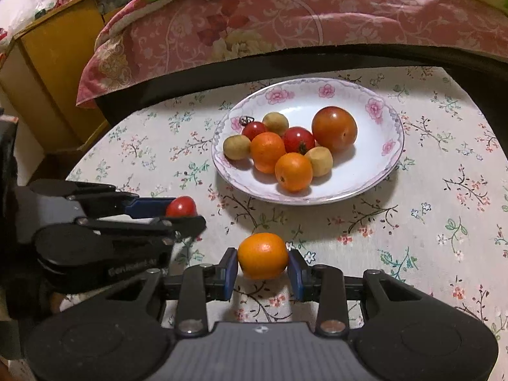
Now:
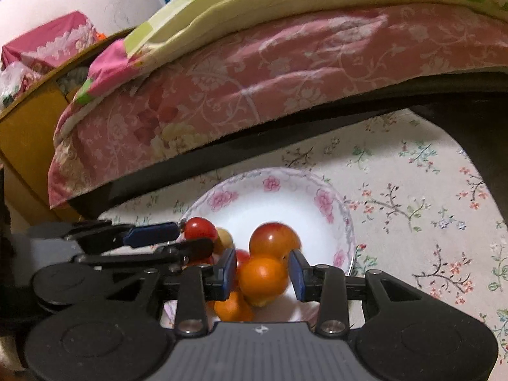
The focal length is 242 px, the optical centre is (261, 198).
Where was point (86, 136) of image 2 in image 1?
[141, 34]
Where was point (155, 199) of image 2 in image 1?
[199, 99]
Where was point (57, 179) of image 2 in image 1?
[93, 75]
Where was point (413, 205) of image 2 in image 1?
[442, 134]
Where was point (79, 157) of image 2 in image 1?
[125, 53]
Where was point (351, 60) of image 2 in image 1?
[406, 17]
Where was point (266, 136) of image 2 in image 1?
[323, 58]
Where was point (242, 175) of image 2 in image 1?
[301, 80]
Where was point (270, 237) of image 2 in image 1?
[335, 114]
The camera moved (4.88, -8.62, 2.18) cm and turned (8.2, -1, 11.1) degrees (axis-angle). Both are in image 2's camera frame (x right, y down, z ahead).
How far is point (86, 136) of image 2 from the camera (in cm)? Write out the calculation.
In image 1: (141, 34)
Lens distortion: too large to triangulate
Depth ≈ 32.4 cm
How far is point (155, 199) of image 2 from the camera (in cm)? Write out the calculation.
In image 1: (199, 99)
Lens distortion: too large to triangulate
Depth ≈ 35.1 cm
